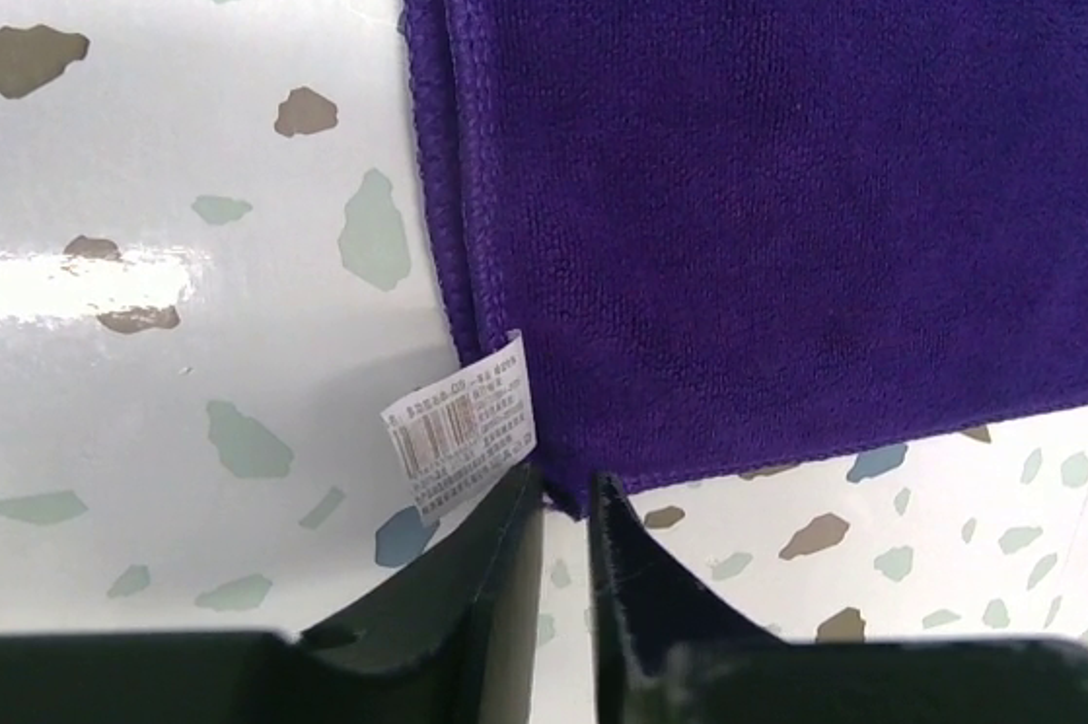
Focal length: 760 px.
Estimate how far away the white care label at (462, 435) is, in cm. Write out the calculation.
Actual size ≈ 2.7 cm
Edge pixels: (405, 468), (530, 396)
Size in pixels = √((530 − 405)² + (468 − 396)²) = 144 px
Distance = focal length × actual size / size in pixels = 760 × 2.7 / 144 = 14.2 cm
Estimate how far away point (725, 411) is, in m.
0.169
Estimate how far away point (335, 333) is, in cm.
14.0
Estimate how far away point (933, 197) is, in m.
0.167
